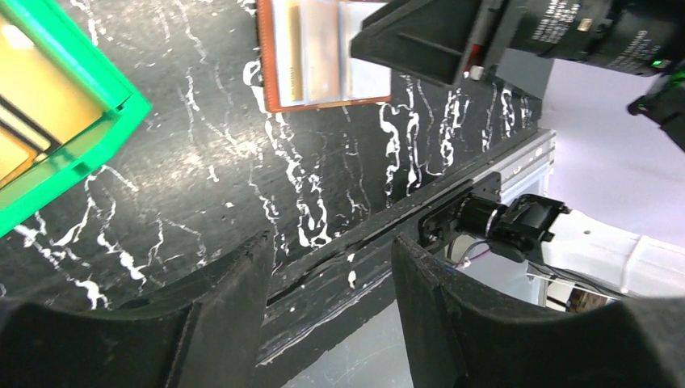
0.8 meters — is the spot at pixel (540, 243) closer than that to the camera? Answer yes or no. yes
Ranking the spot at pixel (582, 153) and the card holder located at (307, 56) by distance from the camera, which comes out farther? the spot at pixel (582, 153)
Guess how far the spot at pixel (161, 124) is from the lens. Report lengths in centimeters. 28.2 centimeters
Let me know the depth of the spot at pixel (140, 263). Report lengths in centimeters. 30.1 centimeters
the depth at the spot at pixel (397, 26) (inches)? 9.2 inches
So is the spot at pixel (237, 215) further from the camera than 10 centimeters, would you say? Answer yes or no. yes
